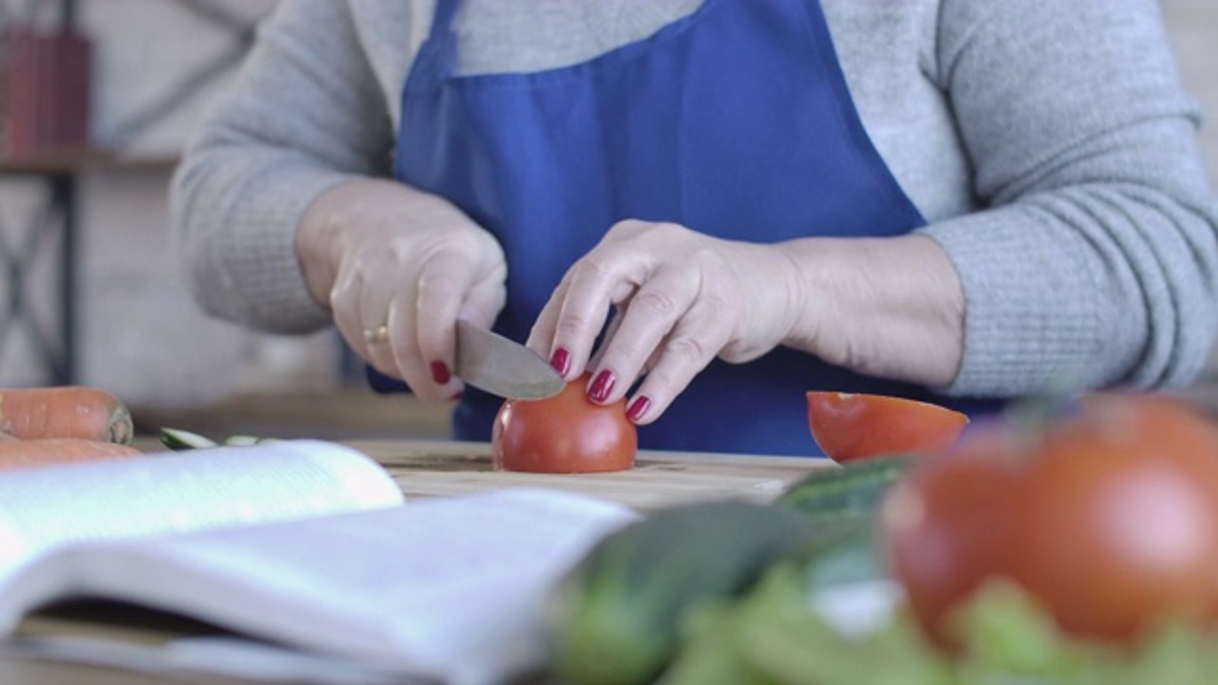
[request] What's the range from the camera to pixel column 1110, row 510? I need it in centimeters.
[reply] approximately 76.2 centimeters
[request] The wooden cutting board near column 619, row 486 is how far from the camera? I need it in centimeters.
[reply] approximately 125.8 centimeters
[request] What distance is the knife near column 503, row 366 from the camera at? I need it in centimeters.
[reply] approximately 138.3 centimeters
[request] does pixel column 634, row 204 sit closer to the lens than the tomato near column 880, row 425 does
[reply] nope
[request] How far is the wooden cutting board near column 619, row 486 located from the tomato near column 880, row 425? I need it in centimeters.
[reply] approximately 12.5 centimeters
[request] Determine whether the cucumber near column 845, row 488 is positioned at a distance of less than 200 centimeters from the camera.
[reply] yep
